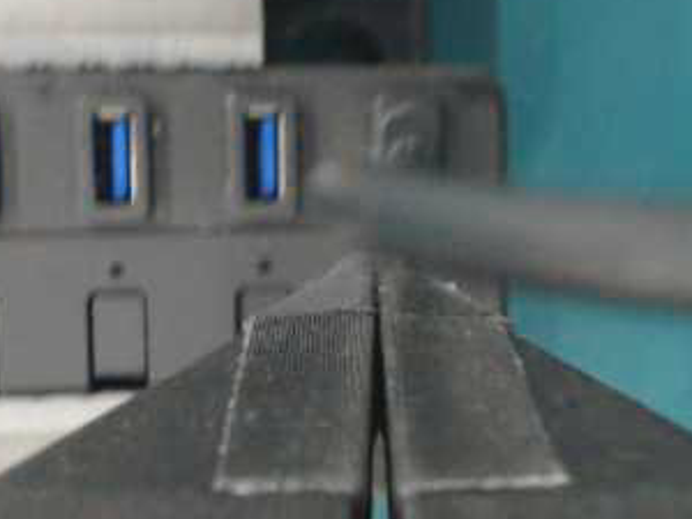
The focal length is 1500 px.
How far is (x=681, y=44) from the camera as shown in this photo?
272 mm

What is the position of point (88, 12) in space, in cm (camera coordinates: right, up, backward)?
(-3.6, 3.4, -20.8)

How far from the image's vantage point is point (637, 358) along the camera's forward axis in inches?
10.90

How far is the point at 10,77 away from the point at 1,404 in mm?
45

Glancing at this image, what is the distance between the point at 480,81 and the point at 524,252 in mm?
168

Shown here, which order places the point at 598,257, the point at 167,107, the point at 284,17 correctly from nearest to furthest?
the point at 598,257 → the point at 167,107 → the point at 284,17

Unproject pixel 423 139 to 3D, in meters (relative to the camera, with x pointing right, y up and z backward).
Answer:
(0.011, 0.017, -0.212)

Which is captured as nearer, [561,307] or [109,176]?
[109,176]

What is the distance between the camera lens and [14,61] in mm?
207

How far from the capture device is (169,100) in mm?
209

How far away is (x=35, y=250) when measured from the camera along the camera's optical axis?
20.9 centimetres

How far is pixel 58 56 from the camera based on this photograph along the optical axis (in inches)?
8.19

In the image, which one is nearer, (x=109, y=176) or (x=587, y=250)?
(x=587, y=250)

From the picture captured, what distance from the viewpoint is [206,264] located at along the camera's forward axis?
8.33 inches

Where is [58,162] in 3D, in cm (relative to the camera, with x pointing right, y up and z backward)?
(-4.0, 1.3, -20.8)

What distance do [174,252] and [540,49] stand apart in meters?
0.091

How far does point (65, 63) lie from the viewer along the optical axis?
8.20 inches

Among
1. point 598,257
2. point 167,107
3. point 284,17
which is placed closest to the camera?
point 598,257

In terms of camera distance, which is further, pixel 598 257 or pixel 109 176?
pixel 109 176

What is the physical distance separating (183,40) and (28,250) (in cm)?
3.6

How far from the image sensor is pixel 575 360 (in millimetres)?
276

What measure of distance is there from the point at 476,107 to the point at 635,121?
2.66 inches
